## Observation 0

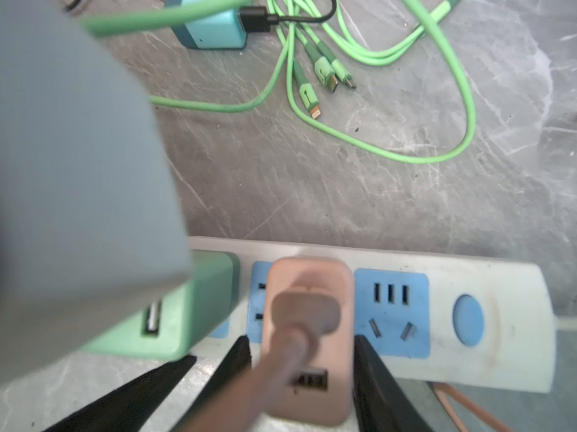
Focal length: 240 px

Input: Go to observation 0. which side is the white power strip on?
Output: Right
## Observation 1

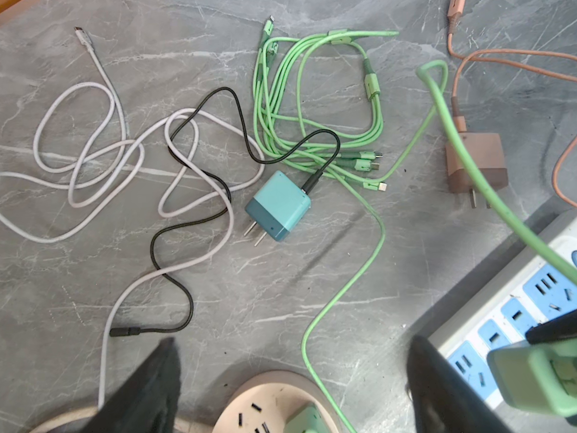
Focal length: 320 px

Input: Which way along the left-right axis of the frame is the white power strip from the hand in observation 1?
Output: Right
